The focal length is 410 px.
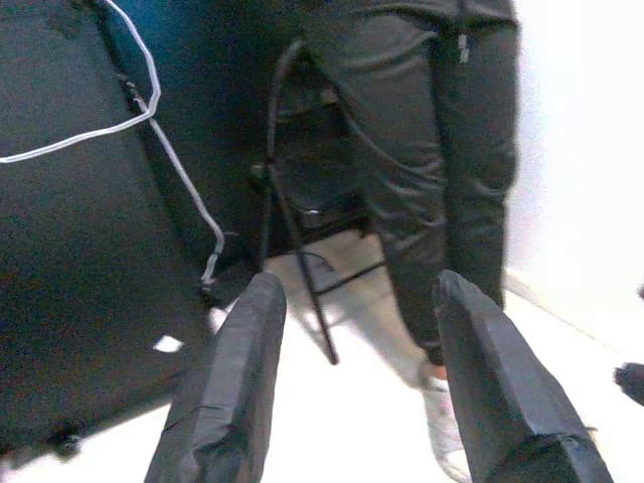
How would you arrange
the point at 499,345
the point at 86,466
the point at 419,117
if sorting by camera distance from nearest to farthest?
the point at 499,345 → the point at 419,117 → the point at 86,466

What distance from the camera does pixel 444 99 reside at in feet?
2.135

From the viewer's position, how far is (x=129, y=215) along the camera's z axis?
2.247 ft

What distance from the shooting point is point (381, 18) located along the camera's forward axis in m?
0.541

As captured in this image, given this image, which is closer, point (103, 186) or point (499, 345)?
point (499, 345)

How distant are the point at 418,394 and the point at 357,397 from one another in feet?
0.419

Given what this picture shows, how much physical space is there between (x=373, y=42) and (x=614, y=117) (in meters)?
0.484

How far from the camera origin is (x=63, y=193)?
0.628 metres

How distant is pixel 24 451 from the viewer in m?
0.846

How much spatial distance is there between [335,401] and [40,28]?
2.664 feet

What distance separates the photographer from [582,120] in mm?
775

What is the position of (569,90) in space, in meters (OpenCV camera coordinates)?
(0.464, -0.285, 0.776)

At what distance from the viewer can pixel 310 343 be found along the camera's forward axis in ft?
3.343

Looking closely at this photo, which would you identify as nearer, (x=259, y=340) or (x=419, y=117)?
(x=259, y=340)

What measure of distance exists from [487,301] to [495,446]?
0.094 feet

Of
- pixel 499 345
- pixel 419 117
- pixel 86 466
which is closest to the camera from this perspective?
pixel 499 345

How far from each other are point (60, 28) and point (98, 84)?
77 mm

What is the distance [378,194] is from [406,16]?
253 mm

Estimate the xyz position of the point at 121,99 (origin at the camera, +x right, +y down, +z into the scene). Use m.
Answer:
(-0.310, -0.214, 0.621)

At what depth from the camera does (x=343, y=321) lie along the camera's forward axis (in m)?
1.068

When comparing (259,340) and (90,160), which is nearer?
(259,340)

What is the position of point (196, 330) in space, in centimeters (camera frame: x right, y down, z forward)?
(-26.5, 18.7, 84.5)

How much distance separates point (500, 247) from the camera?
774 mm
